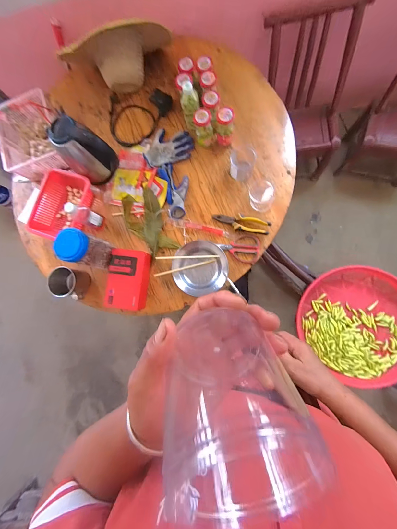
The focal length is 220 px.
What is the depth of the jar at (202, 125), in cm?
77.1
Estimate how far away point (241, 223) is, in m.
0.753
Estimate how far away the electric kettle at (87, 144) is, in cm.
75.7
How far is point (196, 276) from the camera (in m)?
0.732
